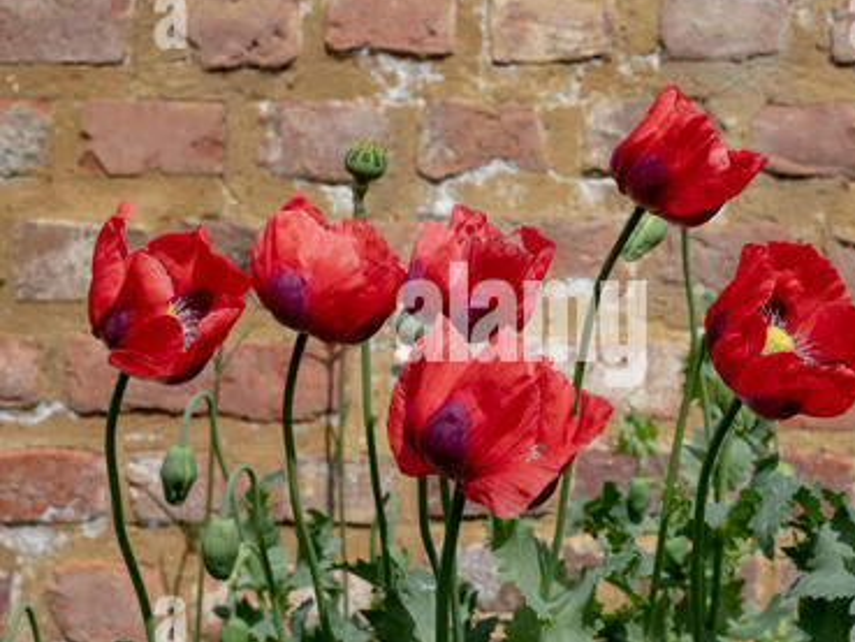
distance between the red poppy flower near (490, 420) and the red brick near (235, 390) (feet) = 2.3
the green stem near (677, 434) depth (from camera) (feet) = 3.6
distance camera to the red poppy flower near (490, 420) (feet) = 2.6
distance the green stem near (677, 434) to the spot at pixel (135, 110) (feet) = 1.9
